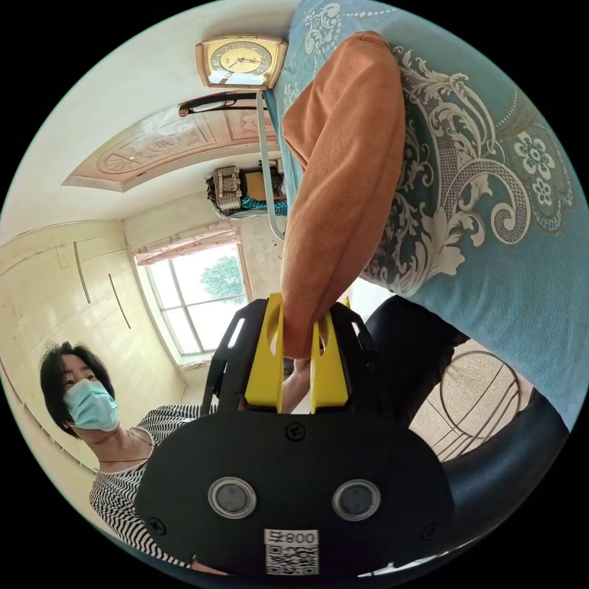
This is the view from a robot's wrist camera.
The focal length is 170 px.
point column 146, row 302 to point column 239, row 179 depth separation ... 3 feet
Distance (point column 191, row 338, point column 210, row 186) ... 12 feet
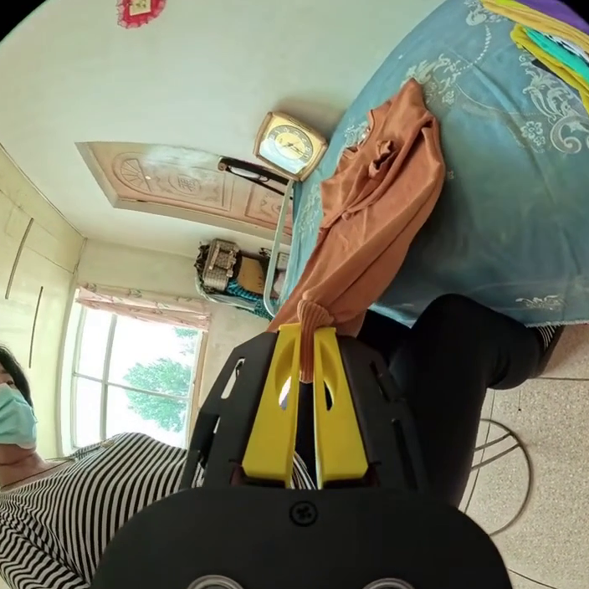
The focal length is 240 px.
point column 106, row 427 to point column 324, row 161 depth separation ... 5 feet
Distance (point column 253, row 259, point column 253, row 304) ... 2 feet
